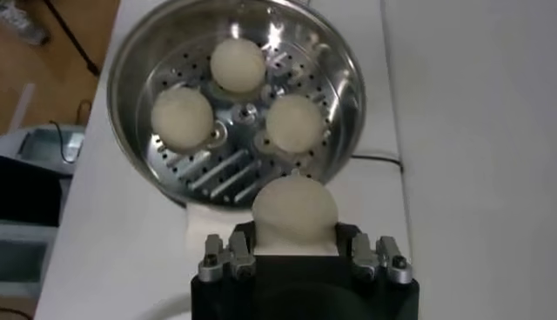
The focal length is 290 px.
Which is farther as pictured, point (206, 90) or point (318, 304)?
point (206, 90)

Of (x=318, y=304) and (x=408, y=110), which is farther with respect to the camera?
(x=408, y=110)

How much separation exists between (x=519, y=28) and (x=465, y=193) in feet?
0.691

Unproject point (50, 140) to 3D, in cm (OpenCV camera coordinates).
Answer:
(-86.6, -7.8, 105.5)

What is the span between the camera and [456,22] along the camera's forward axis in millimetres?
434

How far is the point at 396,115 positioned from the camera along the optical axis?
596 millimetres

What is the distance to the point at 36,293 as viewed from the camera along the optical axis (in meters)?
0.853

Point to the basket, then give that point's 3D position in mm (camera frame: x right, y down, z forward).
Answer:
[236,103], at (-64, -81, 403)

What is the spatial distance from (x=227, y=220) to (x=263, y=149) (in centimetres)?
12.0

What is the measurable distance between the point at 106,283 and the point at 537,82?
626 mm

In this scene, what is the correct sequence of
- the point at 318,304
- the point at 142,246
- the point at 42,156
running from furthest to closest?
the point at 42,156, the point at 142,246, the point at 318,304

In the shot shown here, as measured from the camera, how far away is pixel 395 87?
60.9 cm

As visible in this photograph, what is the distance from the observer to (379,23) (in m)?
0.672

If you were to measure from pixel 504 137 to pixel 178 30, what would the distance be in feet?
1.440

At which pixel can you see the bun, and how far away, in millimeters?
(293, 211), 214 millimeters

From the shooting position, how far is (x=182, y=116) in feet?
1.116

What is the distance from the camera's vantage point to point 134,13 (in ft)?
1.987

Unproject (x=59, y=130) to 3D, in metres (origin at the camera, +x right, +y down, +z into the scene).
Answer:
(-0.818, -0.112, 1.039)

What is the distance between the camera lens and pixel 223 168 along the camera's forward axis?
14.67 inches
